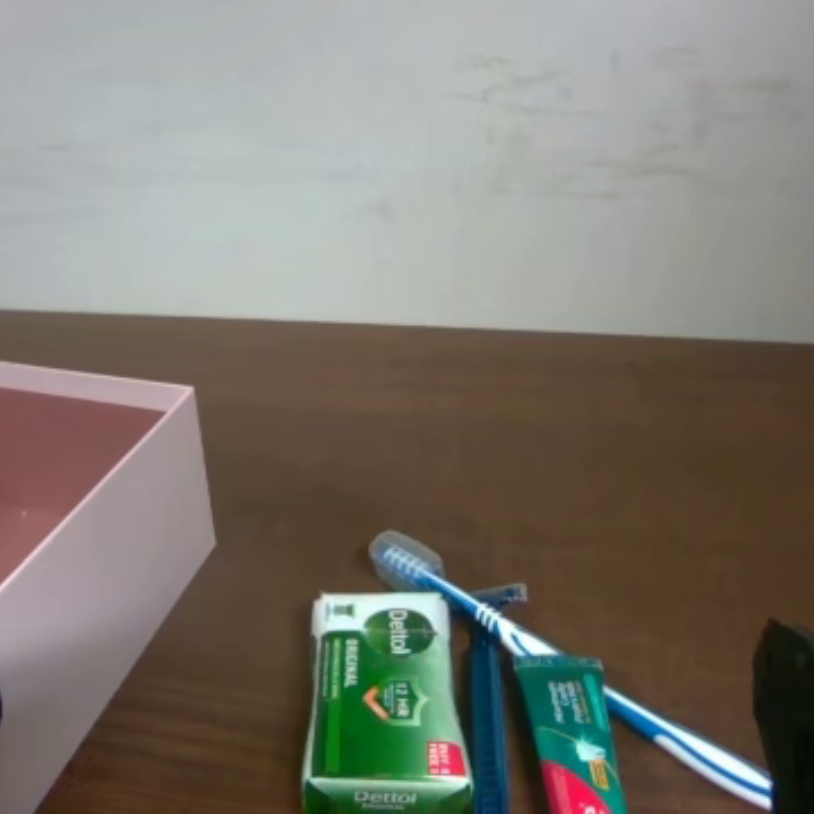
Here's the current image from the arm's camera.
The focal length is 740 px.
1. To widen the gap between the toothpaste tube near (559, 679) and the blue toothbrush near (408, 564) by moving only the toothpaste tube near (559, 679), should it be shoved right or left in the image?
Right.
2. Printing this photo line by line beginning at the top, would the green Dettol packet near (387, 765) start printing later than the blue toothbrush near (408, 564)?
Yes.
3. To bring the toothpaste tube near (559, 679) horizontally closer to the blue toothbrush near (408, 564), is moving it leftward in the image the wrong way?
No.
